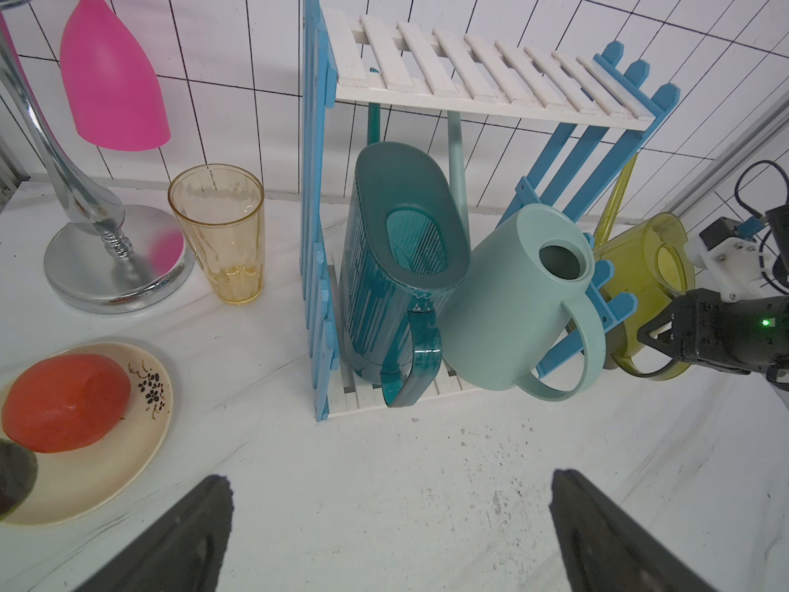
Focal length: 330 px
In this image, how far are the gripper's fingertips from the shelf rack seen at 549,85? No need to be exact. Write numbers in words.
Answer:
thirty centimetres
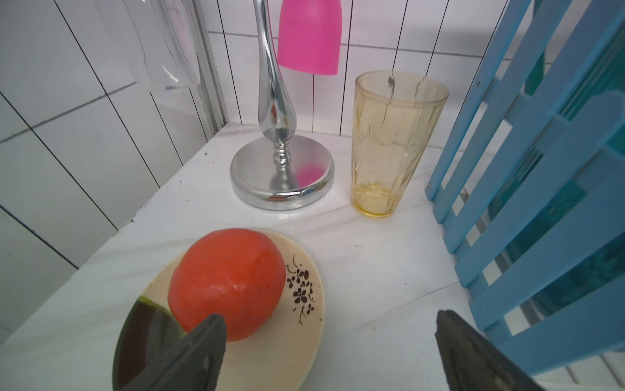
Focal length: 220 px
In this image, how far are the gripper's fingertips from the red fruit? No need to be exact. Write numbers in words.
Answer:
seven centimetres
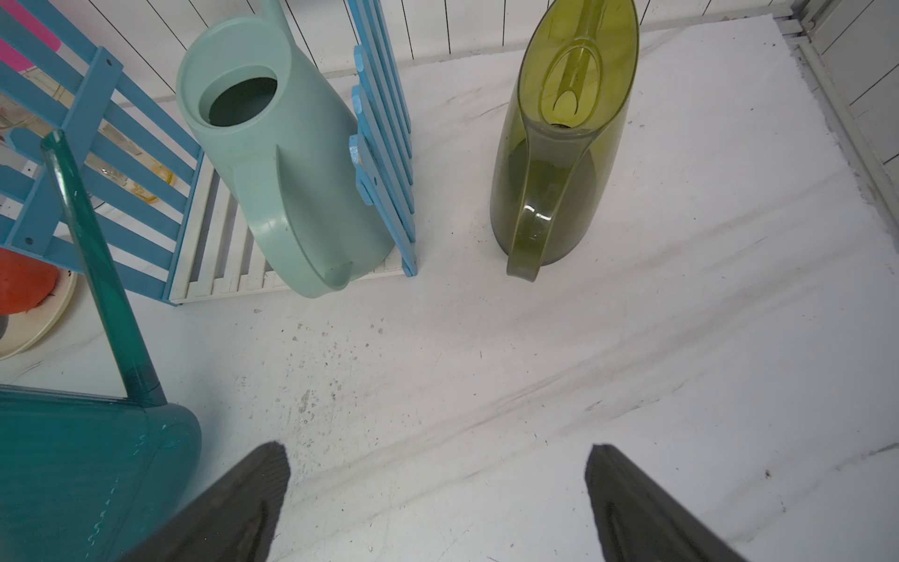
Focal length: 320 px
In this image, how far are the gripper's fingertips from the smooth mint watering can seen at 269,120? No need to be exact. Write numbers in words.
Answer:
twenty centimetres
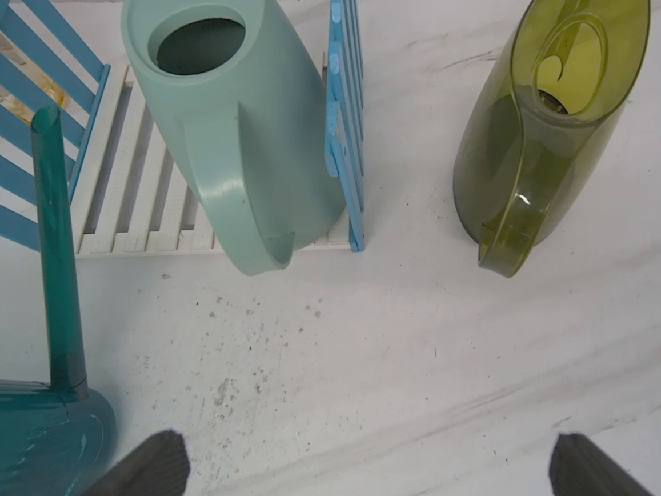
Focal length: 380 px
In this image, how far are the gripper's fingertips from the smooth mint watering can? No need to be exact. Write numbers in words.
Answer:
eighteen centimetres
